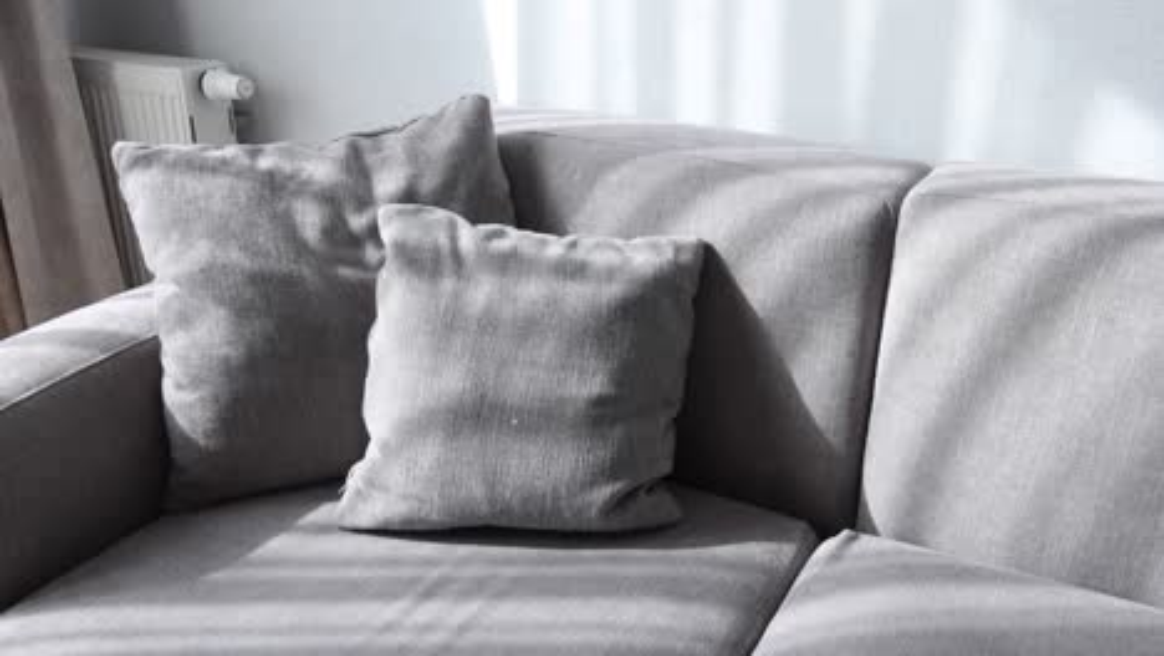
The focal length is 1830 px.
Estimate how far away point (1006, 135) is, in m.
2.49
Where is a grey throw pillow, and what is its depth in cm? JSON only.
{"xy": [284, 287], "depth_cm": 235.7}
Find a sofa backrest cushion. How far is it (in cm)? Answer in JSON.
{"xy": [747, 284], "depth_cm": 235.6}
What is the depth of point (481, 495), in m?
2.26
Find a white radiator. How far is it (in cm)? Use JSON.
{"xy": [152, 118], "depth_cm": 322.7}
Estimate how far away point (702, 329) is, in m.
2.40
